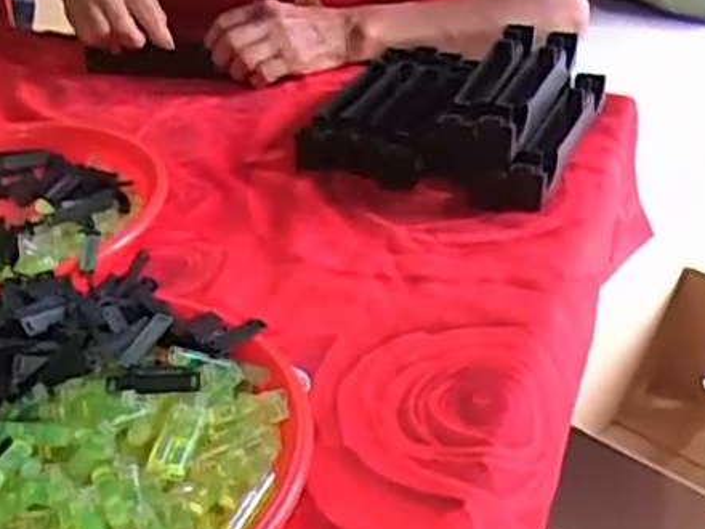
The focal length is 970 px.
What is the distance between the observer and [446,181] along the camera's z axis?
2.490 ft

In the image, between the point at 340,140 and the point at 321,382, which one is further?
the point at 340,140

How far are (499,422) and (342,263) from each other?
18.0cm

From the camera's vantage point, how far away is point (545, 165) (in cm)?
71.9

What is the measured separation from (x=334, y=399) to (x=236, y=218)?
0.208m

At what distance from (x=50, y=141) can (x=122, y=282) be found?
253 millimetres

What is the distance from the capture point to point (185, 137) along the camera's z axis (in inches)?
31.90

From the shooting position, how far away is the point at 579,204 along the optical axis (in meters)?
0.713

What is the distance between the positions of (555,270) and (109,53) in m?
0.472

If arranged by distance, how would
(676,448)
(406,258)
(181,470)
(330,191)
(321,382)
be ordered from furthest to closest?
(676,448) > (330,191) > (406,258) > (321,382) > (181,470)

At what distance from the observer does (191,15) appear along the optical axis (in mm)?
1054

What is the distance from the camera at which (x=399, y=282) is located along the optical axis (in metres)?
0.626

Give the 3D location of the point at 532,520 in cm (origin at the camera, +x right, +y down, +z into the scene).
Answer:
(9.1, 13.0, 49.9)

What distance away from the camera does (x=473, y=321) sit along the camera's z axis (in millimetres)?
590

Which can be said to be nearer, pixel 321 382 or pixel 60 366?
pixel 60 366

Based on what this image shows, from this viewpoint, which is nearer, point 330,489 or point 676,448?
point 330,489

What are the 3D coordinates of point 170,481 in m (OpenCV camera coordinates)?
(-0.084, 0.100, 0.441)

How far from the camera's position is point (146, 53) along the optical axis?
0.891 meters

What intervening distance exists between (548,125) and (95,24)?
403 mm

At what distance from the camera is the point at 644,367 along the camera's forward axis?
4.270 ft

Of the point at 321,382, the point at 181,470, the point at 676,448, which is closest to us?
the point at 181,470

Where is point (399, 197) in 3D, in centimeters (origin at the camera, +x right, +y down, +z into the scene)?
(3.4, -4.8, 71.8)

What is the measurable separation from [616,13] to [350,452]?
241.4cm
